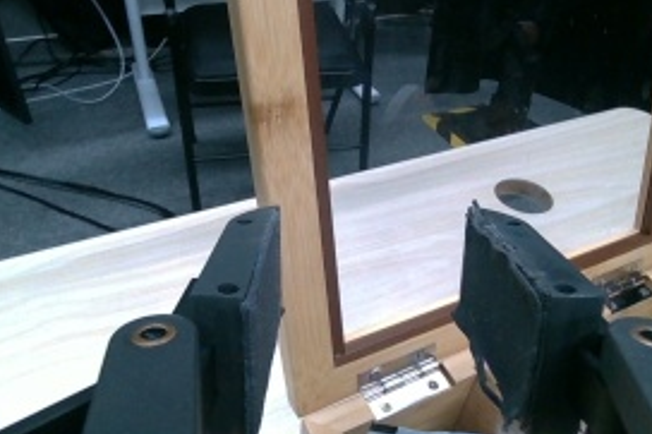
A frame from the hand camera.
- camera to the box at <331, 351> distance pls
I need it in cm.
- 20.3 cm
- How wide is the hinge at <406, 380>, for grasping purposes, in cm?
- 1.8 cm
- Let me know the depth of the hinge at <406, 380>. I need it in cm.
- 21.9 cm
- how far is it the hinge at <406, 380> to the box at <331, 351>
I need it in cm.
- 3.9 cm
